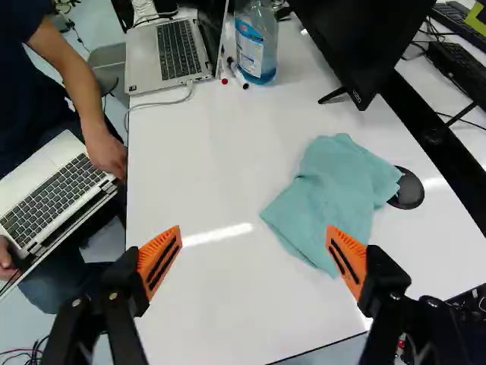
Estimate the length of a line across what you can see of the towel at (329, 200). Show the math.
Real span ≈ 15.1 cm
Edges: (294, 176), (370, 229)
Apparent span = √((370 − 294)² + (229 − 176)²) = 93 px
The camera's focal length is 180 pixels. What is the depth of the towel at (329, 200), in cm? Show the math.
Depth = focal length × real span / apparent span = 180 × 15.1 / 93 = 29.2 cm
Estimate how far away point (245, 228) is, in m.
0.316
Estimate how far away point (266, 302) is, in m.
0.271
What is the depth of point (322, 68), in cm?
48.0
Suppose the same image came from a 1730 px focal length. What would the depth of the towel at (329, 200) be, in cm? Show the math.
Depth = focal length × real span / apparent span = 1730 × 15.1 / 93 = 280.9 cm
